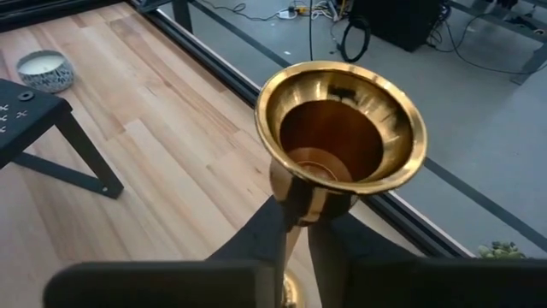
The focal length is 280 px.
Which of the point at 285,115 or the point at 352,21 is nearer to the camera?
the point at 285,115

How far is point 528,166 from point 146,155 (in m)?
1.938

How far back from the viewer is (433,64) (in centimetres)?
203.7

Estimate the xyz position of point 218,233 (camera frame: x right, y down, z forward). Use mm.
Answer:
(-54, 79, 284)

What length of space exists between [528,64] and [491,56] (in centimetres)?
23.3

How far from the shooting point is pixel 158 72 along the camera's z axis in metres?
0.436

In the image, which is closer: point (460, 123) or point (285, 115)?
point (285, 115)

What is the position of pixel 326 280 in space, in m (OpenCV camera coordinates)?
(0.017, 0.038, 0.084)

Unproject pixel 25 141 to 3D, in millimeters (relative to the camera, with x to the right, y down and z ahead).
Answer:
(-163, -10, 182)

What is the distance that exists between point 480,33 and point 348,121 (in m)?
3.008

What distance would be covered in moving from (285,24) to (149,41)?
1961 millimetres

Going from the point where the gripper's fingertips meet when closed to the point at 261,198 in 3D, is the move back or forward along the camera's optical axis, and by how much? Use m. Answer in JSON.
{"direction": "forward", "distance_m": 0.202}

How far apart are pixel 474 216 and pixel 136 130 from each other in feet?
4.926

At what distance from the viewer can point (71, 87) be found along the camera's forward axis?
401 mm

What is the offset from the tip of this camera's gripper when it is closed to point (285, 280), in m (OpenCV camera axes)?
(0.003, 0.098, 0.151)

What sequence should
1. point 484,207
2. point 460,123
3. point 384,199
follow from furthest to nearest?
point 460,123, point 484,207, point 384,199

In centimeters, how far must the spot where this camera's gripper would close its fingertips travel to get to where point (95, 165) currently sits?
22.5

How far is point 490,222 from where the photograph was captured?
1278 millimetres

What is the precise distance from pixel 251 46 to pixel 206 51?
5.420 ft

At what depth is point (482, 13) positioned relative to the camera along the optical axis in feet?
6.673

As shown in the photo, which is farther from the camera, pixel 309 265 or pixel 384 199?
pixel 384 199

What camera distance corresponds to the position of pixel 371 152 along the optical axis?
7.2cm

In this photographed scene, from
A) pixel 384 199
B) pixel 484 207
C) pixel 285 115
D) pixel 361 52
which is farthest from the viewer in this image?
pixel 361 52

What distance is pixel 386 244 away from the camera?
6.5 cm

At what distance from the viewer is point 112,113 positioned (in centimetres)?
37.6

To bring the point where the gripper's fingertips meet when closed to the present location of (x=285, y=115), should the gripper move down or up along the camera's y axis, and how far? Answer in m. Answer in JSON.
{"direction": "up", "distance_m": 0.029}

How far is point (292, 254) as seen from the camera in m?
0.276
